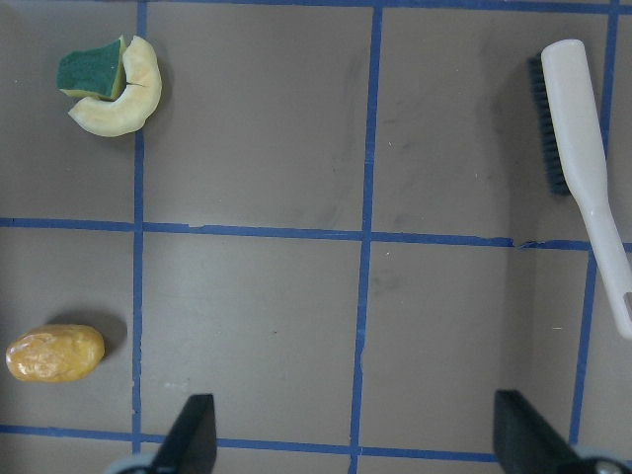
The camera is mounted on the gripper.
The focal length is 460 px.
<question>Not the pixel distance, the real one: how far is the spot at pixel x=502, y=153 from the spot at pixel x=107, y=138? Round it. Reply in plain English.</question>
<answer>Around 42 centimetres.</answer>
<question>Compute the depth difference, the spot at pixel x=107, y=138 minus the spot at pixel x=520, y=452. Round it. Reply in plain English.</question>
<answer>I'd say 36 centimetres.</answer>
<question>What's the distance from my viewpoint to the spot at pixel x=10, y=129? Round it. Reply in plain English.</question>
<answer>The spot at pixel x=10, y=129 sits about 49 centimetres away.</answer>
